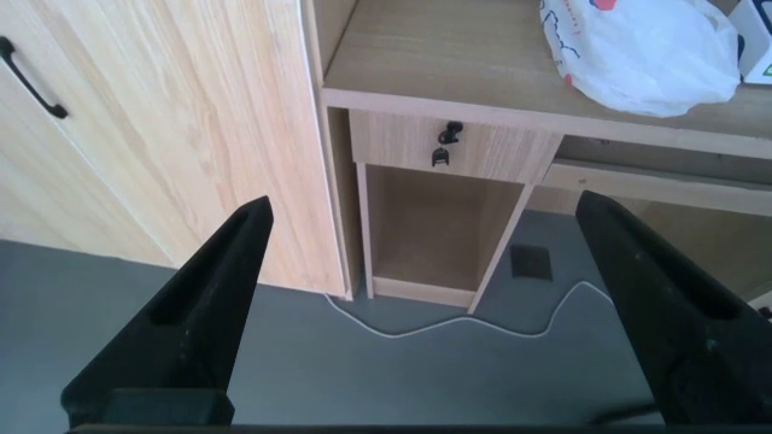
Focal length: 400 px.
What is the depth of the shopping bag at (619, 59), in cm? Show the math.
Actual size ≈ 22.6 cm
Endpoints: (553, 59), (738, 59)
Size in the image = 738 - 553 = 185 px
Distance = focal length · actual size / size in the image = 400 · 22.6 / 185 = 48.9 cm
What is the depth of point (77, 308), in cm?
113.5
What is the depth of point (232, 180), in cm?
71.4
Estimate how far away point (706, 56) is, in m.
0.436
